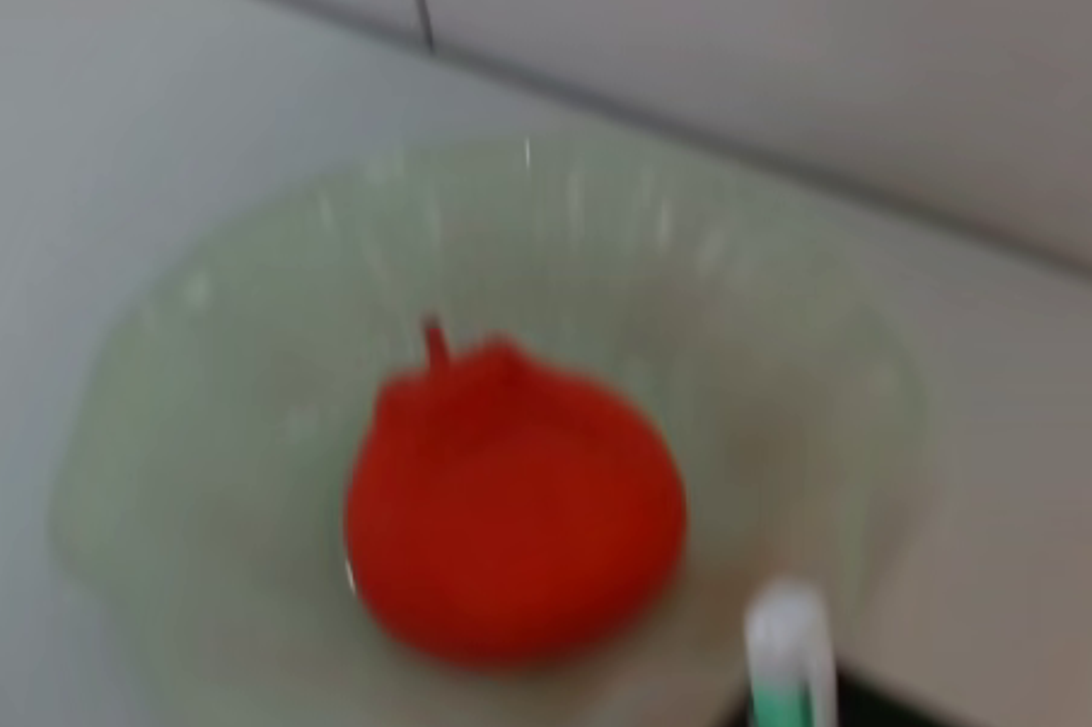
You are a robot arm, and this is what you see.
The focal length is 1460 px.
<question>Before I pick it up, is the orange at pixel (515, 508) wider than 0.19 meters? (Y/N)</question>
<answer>N</answer>
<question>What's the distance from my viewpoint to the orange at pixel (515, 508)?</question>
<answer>~0.339 meters</answer>
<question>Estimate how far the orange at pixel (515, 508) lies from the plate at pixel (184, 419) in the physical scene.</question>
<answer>~0.118 meters</answer>
